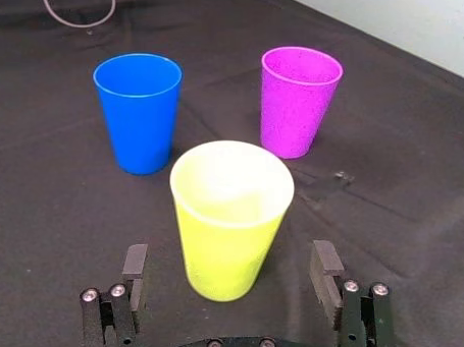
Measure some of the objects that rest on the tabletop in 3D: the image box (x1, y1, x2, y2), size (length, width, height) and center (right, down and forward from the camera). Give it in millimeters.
- yellow cup: [170, 140, 294, 301], [62, 60, 86], [-4, 33, 234] mm

